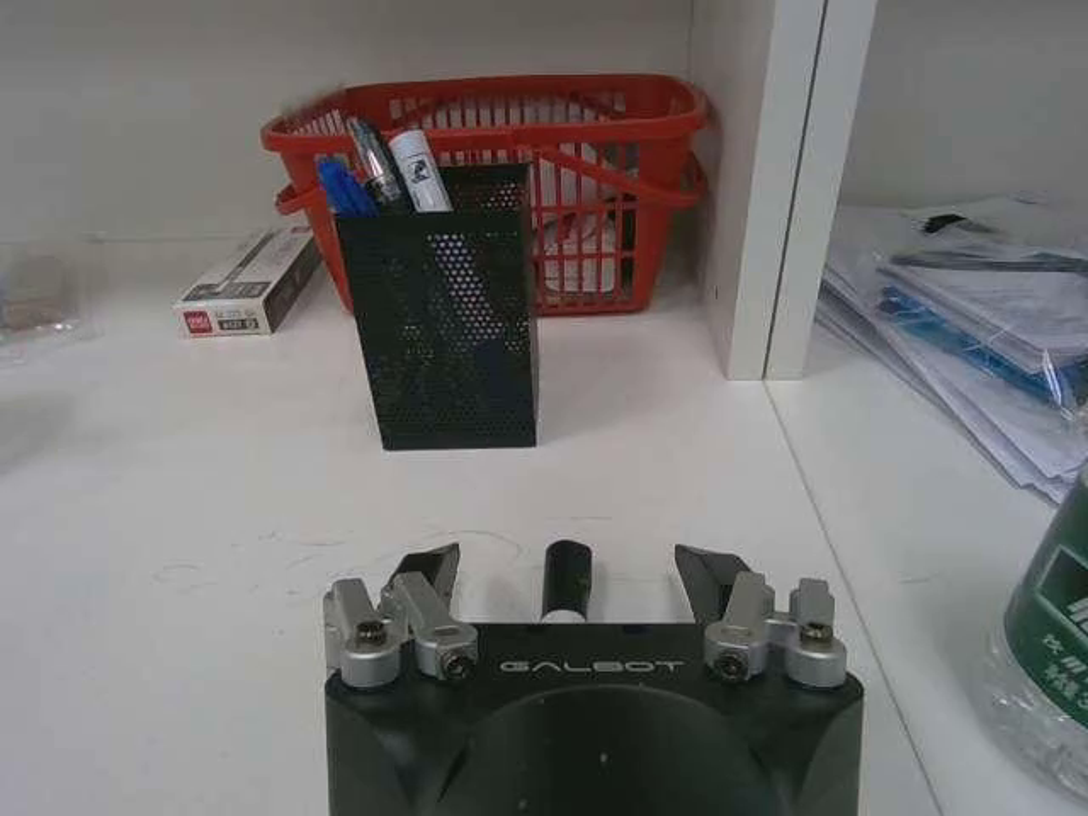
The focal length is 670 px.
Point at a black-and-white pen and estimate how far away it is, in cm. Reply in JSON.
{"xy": [561, 580], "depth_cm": 21.5}
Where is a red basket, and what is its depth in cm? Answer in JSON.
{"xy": [578, 170], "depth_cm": 32.5}
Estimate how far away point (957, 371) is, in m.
0.30
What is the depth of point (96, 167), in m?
0.53
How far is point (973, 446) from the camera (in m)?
0.28
